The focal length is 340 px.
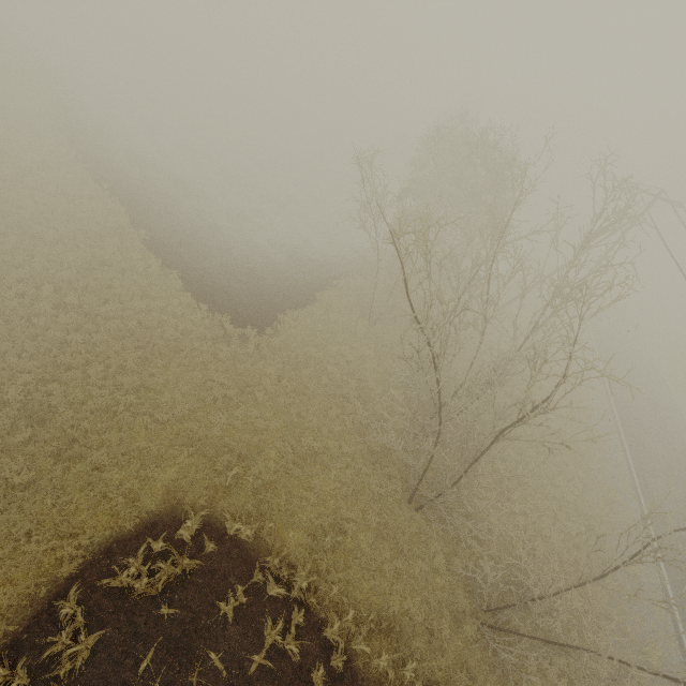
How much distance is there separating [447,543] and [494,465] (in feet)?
17.7

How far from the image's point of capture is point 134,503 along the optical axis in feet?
37.3

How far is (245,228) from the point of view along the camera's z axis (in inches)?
1011

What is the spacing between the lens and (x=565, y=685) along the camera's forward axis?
11914 millimetres

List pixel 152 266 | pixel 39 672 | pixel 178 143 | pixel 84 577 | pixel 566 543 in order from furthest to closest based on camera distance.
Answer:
1. pixel 178 143
2. pixel 152 266
3. pixel 566 543
4. pixel 84 577
5. pixel 39 672

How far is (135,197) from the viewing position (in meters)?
23.5

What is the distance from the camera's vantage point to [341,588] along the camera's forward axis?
10.8 m

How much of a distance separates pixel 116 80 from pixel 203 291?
34820mm

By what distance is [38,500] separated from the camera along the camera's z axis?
35.6 feet

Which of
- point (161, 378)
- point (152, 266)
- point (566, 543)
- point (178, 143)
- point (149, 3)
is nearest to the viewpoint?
point (161, 378)

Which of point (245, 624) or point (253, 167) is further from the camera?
point (253, 167)

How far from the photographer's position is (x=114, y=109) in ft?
104

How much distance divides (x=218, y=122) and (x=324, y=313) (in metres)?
31.9

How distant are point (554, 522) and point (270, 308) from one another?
61.0ft

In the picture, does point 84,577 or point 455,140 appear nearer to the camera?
point 84,577

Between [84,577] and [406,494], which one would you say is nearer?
[84,577]

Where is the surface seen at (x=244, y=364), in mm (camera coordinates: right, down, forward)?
(-4794, 1074, 16766)

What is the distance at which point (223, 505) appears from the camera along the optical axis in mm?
12547
